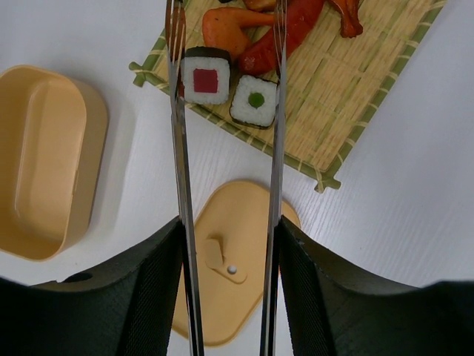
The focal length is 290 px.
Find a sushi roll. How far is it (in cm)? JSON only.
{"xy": [206, 68], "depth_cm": 24.5}
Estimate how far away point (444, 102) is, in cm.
26.1
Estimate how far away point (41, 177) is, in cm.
32.2
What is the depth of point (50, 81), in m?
0.303
